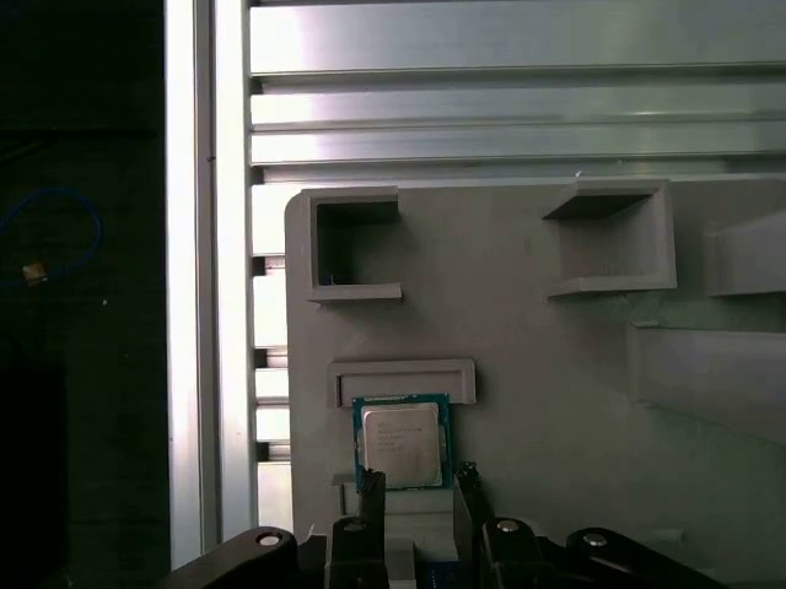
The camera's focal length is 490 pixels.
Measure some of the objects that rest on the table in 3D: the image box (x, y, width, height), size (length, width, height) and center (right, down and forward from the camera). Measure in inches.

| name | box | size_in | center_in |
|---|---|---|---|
| gray plastic fixture plate | [544, 180, 133, 116] | [1.5, 1.5, 1.9] | [3.0, -0.8, 7.4] |

